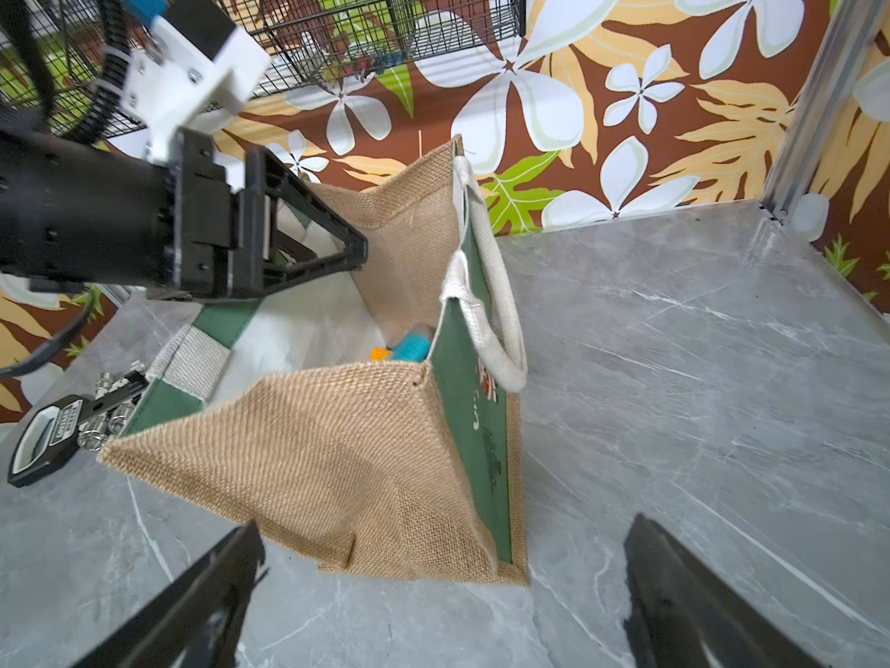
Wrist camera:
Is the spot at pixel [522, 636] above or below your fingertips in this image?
below

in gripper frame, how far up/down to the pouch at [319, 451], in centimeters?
down 7 centimeters

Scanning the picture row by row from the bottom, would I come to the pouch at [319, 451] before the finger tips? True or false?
false

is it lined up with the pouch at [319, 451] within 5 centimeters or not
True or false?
false

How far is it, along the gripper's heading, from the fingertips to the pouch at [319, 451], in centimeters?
about 11 centimeters

